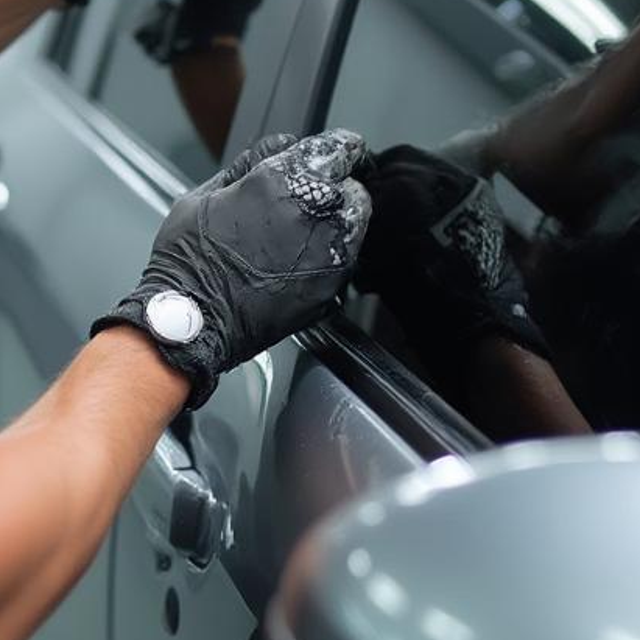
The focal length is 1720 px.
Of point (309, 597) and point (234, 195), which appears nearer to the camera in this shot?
point (309, 597)

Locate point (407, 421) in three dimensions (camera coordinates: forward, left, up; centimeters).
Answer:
(118, -6, -7)

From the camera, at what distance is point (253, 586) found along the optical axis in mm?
1210

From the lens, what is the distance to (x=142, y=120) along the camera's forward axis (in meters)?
2.02

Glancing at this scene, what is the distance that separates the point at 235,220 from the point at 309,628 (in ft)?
1.95

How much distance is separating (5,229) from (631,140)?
1104mm

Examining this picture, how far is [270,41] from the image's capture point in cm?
162

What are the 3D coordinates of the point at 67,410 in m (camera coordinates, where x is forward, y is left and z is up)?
(1.13, 0.17, -0.06)

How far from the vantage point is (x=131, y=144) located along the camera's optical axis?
200 centimetres

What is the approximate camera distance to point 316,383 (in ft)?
4.17

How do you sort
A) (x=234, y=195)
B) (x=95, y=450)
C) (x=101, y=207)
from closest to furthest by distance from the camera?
(x=95, y=450) < (x=234, y=195) < (x=101, y=207)

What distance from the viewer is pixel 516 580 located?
2.29ft

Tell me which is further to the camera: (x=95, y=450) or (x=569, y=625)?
(x=95, y=450)

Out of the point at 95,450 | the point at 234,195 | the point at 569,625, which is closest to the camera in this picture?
the point at 569,625

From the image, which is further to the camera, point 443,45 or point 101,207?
point 101,207

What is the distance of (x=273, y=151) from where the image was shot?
4.67 feet

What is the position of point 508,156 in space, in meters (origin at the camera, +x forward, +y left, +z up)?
(1.32, -0.14, 0.12)

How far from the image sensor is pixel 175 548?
133cm

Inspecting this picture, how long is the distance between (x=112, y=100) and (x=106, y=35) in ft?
0.60

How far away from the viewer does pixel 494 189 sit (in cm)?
131

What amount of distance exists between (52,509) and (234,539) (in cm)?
26

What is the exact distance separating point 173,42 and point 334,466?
92 centimetres

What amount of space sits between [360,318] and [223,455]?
158mm
